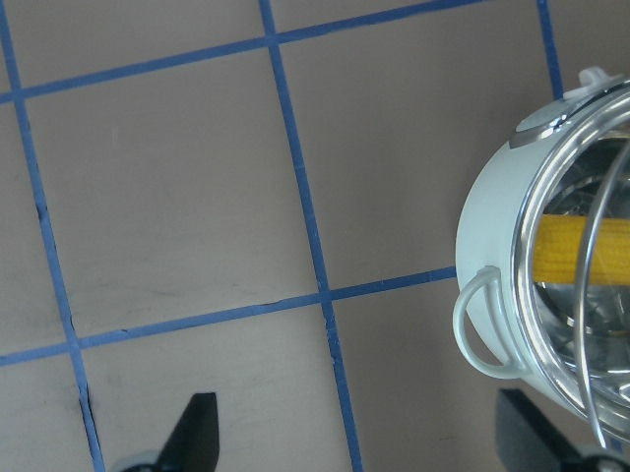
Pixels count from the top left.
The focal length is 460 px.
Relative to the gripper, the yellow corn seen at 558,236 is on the right.
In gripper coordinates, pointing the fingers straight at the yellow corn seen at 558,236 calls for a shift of 15.8 cm right and 4.1 cm up.
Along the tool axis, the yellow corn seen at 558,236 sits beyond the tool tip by 16.6 cm.
